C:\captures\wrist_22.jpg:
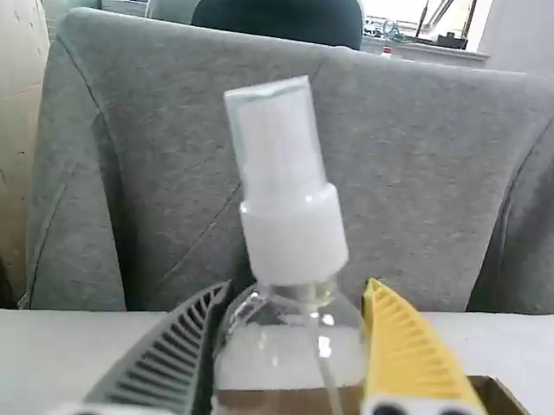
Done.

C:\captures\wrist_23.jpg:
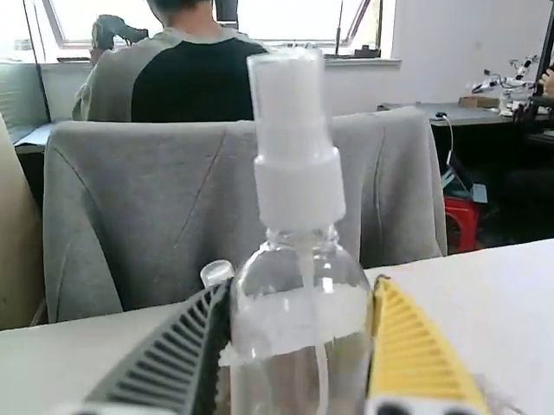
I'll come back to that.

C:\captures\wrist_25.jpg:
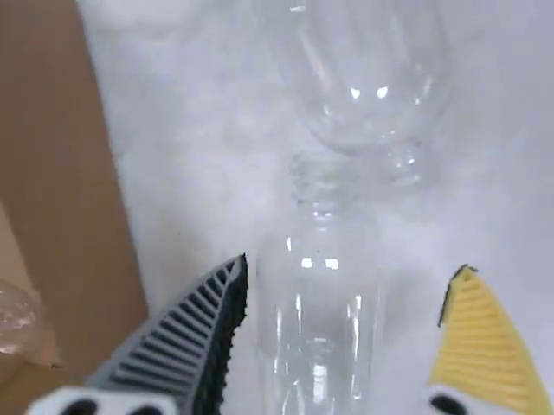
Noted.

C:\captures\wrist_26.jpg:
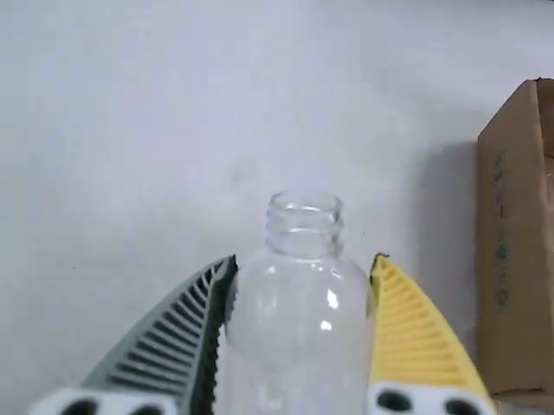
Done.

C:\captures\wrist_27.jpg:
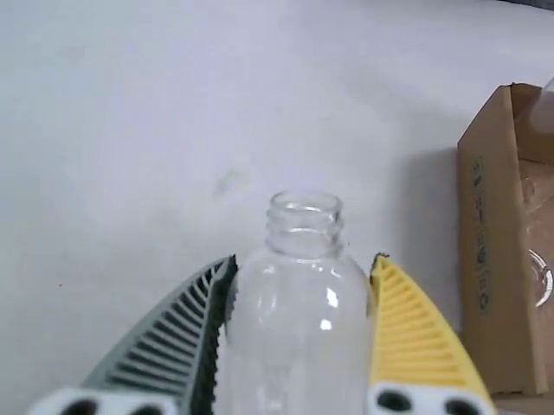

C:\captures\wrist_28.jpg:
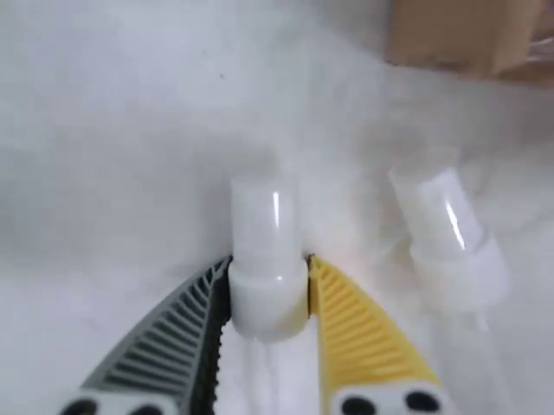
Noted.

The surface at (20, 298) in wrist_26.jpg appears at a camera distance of 19 centimetres.
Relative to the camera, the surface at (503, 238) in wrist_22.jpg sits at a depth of 38 centimetres.
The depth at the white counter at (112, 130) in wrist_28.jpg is 11 centimetres.
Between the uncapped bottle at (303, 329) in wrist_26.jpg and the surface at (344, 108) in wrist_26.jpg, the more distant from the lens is the surface at (344, 108) in wrist_26.jpg.
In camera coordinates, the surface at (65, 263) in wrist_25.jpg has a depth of 12 centimetres.
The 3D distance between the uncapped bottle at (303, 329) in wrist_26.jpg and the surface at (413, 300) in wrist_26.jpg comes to 3 centimetres.
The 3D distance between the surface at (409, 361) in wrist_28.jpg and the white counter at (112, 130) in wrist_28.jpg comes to 10 centimetres.
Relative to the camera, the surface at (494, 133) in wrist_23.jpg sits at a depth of 206 centimetres.
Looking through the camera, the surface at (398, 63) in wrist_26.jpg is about 30 centimetres away.
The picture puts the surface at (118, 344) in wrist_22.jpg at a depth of 25 centimetres.
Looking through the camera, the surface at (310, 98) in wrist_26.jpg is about 28 centimetres away.
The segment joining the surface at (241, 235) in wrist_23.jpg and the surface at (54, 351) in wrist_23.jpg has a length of 21 centimetres.
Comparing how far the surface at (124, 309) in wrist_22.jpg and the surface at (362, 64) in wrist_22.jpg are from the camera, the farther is the surface at (124, 309) in wrist_22.jpg.
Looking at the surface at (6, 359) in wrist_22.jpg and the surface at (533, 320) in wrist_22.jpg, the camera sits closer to the surface at (6, 359) in wrist_22.jpg.
